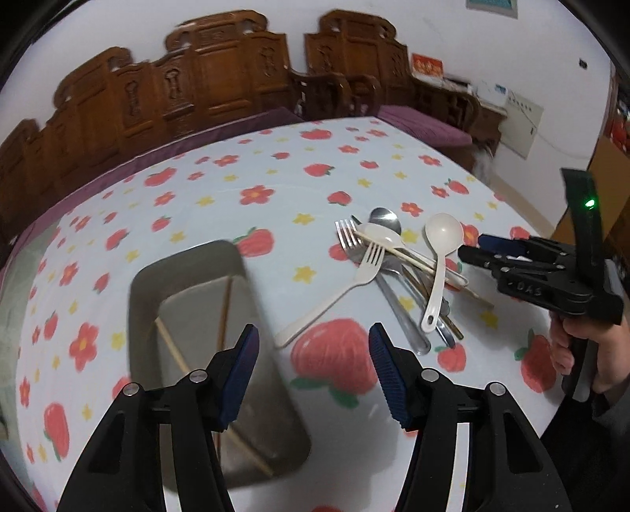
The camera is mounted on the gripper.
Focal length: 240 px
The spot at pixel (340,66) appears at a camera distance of 100 cm.
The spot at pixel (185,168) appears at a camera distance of 44 cm.
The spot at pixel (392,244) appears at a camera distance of 27 cm.
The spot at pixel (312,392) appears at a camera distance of 19 cm.
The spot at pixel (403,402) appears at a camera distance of 7 cm.
